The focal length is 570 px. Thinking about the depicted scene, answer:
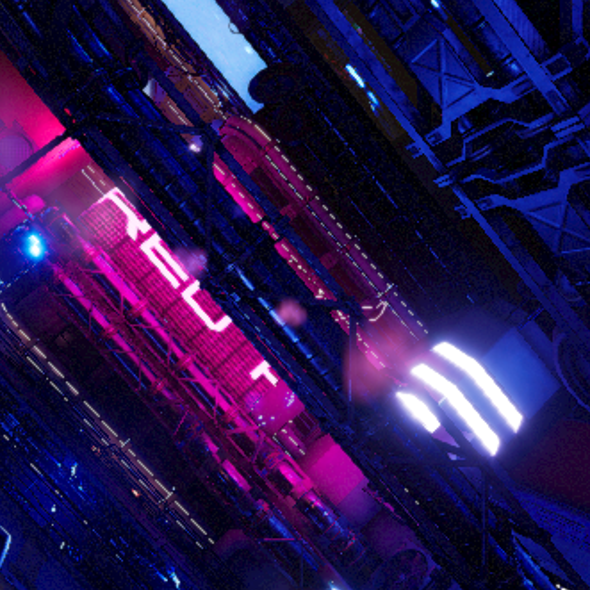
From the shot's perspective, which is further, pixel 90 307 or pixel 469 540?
pixel 90 307

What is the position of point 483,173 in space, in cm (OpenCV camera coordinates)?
(230, -150, 728)

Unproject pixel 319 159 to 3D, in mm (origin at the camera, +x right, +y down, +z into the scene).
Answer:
(2112, -12713, 53847)

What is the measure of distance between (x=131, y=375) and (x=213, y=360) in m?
6.12

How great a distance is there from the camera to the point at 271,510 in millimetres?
32185

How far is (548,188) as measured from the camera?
661 cm

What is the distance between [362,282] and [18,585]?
36.7 m

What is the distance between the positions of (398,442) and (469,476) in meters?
27.1

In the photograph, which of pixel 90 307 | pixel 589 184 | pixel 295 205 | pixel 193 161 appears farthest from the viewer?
pixel 295 205

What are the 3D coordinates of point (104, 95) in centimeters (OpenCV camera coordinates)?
(-412, -428, 1188)

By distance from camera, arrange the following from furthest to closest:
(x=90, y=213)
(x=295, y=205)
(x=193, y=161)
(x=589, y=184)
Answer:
(x=295, y=205), (x=90, y=213), (x=193, y=161), (x=589, y=184)

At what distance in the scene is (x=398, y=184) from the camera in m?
53.7

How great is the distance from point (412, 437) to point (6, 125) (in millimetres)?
45978

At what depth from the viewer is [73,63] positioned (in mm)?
11702

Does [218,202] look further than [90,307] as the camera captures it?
No

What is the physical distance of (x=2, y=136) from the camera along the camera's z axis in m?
46.4

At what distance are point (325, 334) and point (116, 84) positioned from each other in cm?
766

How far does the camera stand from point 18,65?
13.0 metres

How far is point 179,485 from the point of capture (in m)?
42.3

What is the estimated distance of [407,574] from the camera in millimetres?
32599

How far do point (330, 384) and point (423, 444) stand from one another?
3328 mm

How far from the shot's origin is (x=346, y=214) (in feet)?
179

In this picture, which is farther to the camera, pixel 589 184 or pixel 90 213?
pixel 90 213
